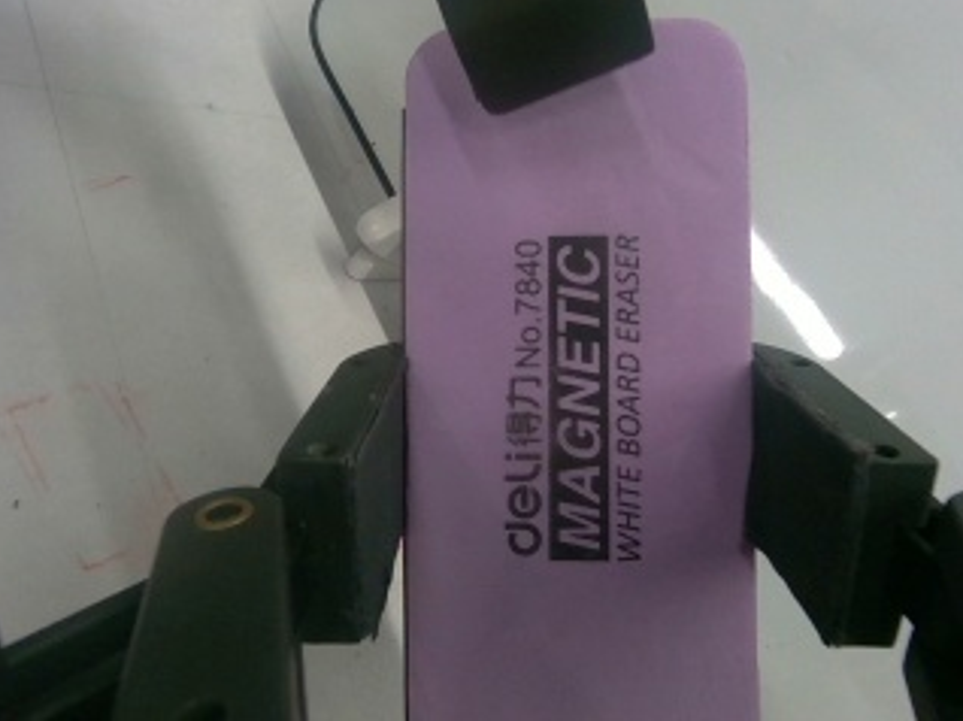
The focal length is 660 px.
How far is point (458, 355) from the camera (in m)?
0.090
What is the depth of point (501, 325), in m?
0.088
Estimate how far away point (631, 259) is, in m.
0.087
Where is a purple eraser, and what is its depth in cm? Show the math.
Position in the image: (579, 231)
Endpoints: (411, 376), (747, 370)
Size in the image = sqrt((747 - 411)^2 + (376 - 370)^2) = 336 px
Actual size ≈ 4.5 cm
Depth = focal length * actual size / size in the image = 660 * 4.5 / 336 = 8.8 cm
